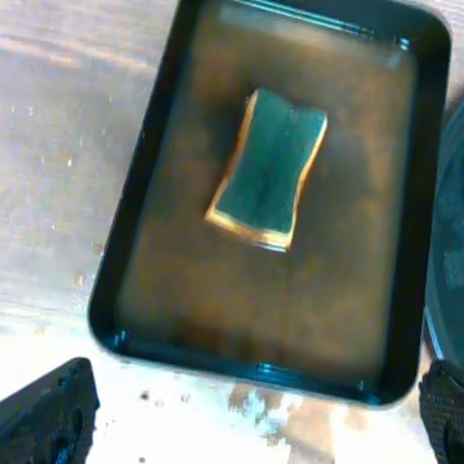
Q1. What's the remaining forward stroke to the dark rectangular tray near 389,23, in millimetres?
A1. 277 mm.

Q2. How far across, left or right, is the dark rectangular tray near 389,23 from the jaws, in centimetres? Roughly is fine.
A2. Right: 10 cm.

